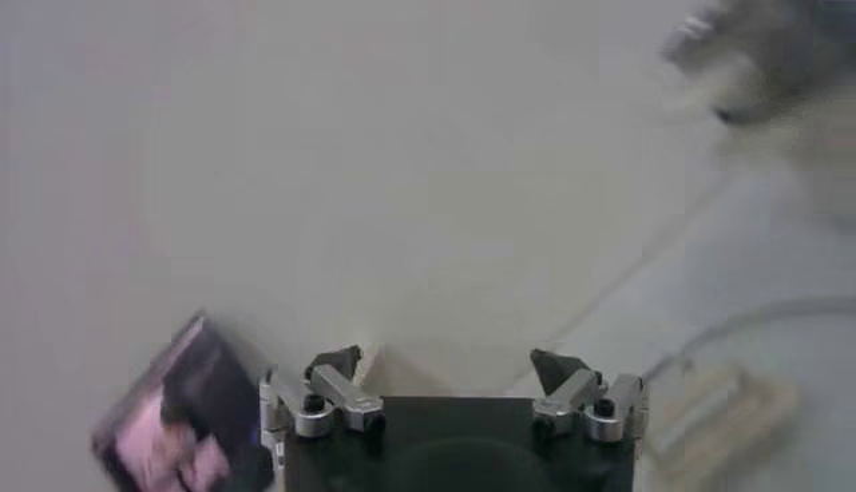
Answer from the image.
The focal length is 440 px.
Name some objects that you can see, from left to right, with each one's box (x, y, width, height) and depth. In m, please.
- black box with picture: [92, 314, 181, 178]; 0.720 m
- beige plastic object: [352, 344, 29, 44]; 0.721 m
- beige plastic object: [642, 365, 156, 127]; 0.341 m

